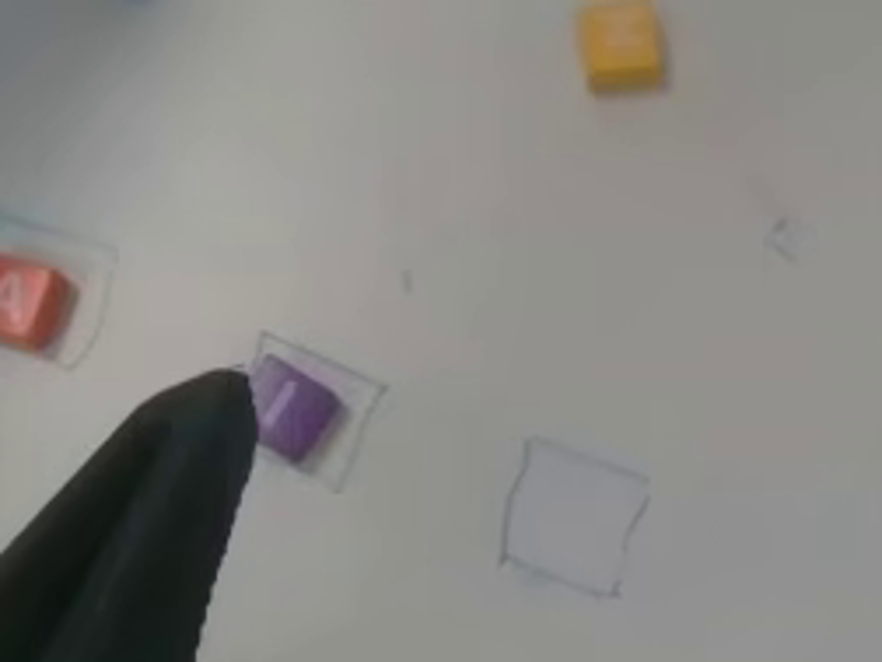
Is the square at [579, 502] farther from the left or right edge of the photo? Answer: left
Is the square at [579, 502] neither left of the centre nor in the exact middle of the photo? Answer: yes
